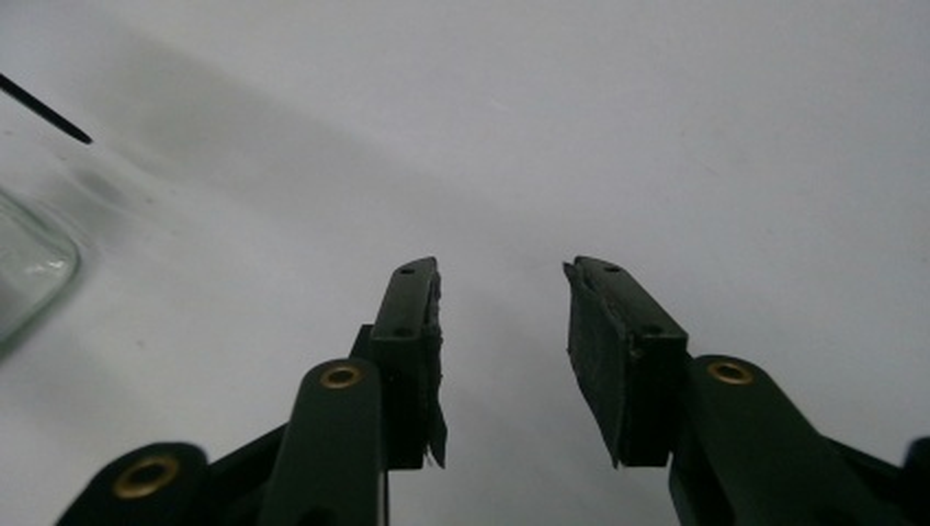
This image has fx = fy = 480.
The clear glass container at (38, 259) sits 17.9 cm from the camera.
